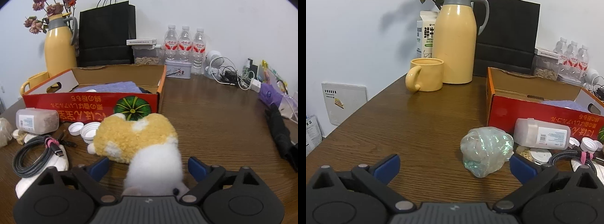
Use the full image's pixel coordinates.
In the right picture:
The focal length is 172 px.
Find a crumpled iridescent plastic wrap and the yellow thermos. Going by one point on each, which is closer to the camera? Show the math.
Crumpled iridescent plastic wrap: at (486, 150), depth: about 19.2 cm
Yellow thermos: at (456, 39), depth: about 47.1 cm
Depths: 19.2 < 47.1
Closer: crumpled iridescent plastic wrap
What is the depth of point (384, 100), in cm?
39.9
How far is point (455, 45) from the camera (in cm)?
47.9
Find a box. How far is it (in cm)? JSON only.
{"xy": [548, 117], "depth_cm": 28.3}
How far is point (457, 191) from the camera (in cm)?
19.3
